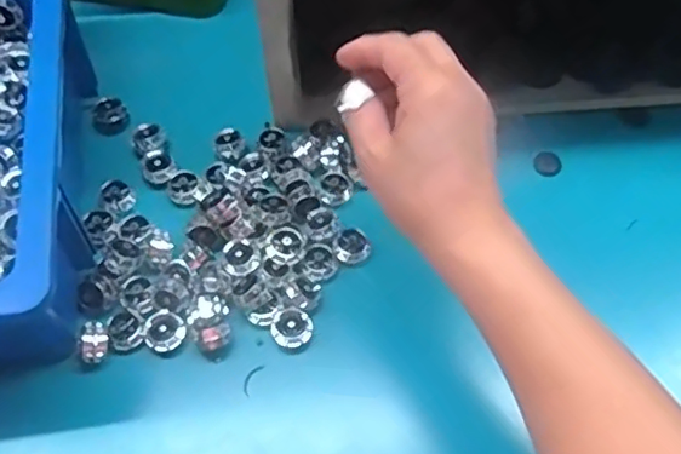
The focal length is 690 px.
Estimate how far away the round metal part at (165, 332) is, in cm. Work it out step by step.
Edges: (165, 309), (165, 355)
True span ~ 2.9 cm
Span in pixels = 355 - 309 = 46 px
Distance = focal length * true span / span in pixels = 690 * 2.9 / 46 = 43.5 cm
